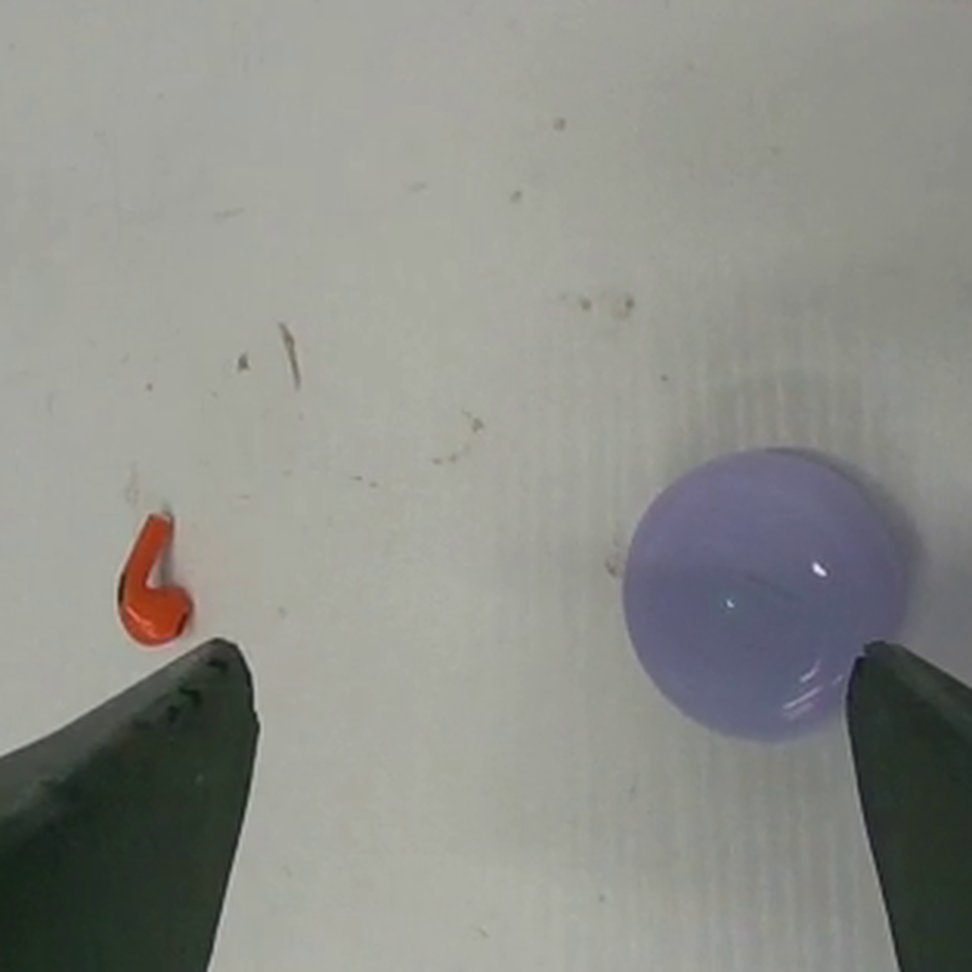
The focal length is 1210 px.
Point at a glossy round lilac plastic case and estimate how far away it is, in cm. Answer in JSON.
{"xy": [766, 592], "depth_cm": 19.7}
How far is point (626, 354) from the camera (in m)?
0.232
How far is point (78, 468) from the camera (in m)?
0.326
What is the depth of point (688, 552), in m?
0.206
